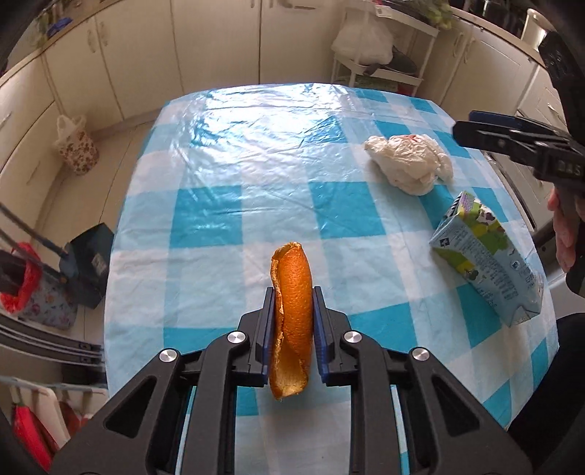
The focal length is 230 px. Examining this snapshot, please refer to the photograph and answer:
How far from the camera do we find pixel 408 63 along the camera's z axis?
0.671 meters

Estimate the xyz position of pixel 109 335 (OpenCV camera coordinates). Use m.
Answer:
(-0.127, 0.069, 0.107)

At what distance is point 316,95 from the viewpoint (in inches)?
10.59

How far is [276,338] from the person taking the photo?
0.319 ft

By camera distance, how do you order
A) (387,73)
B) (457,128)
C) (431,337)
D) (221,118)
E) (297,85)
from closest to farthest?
1. (457,128)
2. (431,337)
3. (221,118)
4. (297,85)
5. (387,73)

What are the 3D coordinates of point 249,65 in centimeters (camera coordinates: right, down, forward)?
(-18.4, -77.1, 78.2)

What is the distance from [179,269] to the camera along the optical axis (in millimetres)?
140

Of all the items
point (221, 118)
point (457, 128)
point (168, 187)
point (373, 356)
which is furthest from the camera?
point (221, 118)

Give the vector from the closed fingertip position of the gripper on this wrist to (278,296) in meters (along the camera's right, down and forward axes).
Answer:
(-0.006, -0.005, -0.019)

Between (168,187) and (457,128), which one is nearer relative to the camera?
(457,128)

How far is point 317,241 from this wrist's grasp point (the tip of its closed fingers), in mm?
49

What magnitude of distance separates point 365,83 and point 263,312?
3.176ft

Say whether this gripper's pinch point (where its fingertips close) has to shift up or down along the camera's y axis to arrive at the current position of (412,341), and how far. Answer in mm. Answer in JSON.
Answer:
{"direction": "down", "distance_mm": 38}

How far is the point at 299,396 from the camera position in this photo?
0.108 meters

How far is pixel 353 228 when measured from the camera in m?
0.170

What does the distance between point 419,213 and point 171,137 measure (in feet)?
0.881

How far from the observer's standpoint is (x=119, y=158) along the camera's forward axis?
2.552 feet

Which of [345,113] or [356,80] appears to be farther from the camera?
[356,80]

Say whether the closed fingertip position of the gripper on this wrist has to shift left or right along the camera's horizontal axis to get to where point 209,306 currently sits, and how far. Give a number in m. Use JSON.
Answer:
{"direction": "left", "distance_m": 0.051}

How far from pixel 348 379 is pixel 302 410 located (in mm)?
67

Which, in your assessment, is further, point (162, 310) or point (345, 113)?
point (345, 113)

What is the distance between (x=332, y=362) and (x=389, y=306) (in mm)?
91

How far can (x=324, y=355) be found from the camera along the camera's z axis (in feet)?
0.234

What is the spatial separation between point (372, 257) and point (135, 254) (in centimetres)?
17.9

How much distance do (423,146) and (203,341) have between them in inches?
9.30

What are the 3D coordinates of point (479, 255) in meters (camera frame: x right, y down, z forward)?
(0.152, 0.015, 0.133)

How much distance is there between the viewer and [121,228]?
14.9 cm
